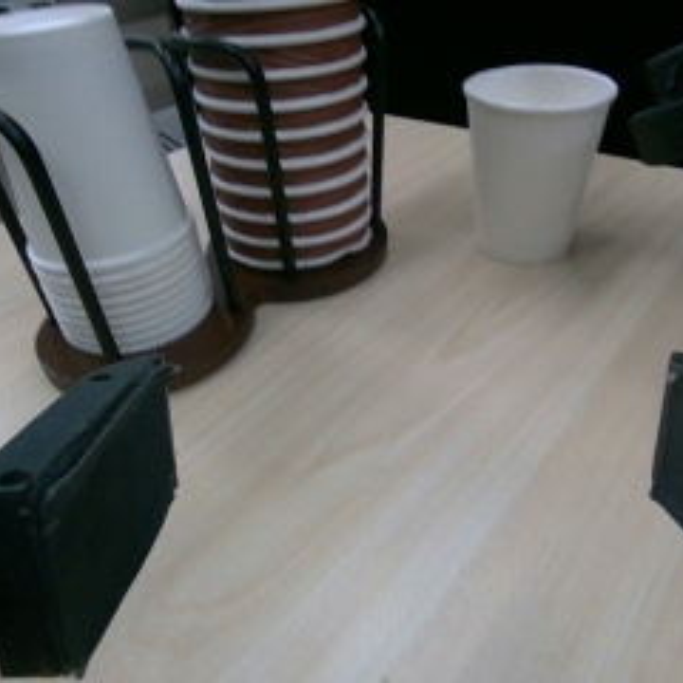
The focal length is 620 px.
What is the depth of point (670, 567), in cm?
19.7
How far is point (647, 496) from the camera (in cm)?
22.0
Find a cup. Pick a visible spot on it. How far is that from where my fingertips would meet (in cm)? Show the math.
Where the fingertips would meet: at (419, 383), depth: about 11.4 cm
Cup: at (525, 203), depth: about 32.3 cm
Forward = object depth - fingertip depth = 32.3 - 11.4 = 20.9 cm
Right of the fingertips: about 7.3 cm
Down from the fingertips: about -8.0 cm
Total distance = sqrt(forward^2 + right^2 + down^2) = sqrt(20.9^2 + 7.3^2 + (-8.0)^2) = 23.5 cm
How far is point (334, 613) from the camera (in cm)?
19.2
